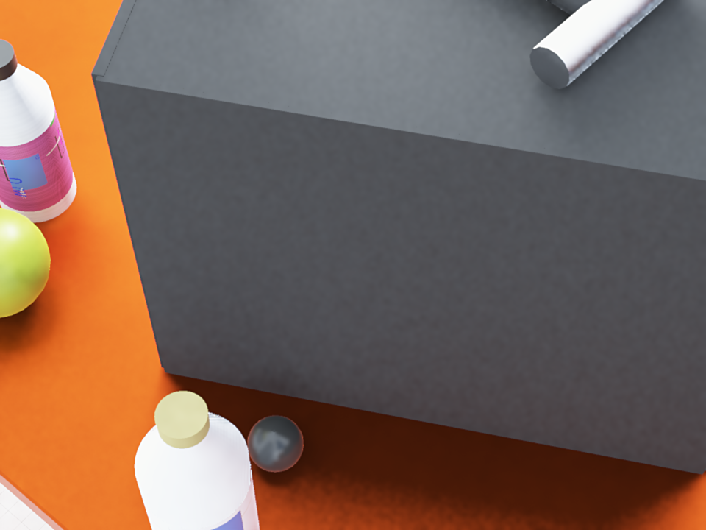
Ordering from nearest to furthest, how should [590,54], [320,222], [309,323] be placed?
1. [590,54]
2. [320,222]
3. [309,323]

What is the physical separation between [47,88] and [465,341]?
37.8cm

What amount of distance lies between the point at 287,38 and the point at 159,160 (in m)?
0.105

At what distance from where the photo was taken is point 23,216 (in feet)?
3.245

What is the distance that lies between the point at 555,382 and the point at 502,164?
226 millimetres

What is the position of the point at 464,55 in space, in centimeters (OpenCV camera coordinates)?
(6.2, -11.6, 72.4)

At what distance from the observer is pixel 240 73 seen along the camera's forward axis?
0.717 m

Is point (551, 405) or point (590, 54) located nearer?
point (590, 54)

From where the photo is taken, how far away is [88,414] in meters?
0.963

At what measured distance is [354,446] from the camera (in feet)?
3.114

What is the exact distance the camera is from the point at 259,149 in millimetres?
734

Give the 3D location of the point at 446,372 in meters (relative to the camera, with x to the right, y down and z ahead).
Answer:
(0.064, 0.074, 0.895)

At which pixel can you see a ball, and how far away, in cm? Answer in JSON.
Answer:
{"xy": [275, 443], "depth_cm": 90.8}

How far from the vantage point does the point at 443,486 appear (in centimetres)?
93.2

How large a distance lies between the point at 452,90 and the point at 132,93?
0.175 metres

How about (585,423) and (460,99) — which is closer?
(460,99)

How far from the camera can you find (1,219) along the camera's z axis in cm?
96.9

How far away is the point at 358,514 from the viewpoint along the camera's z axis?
91.9cm
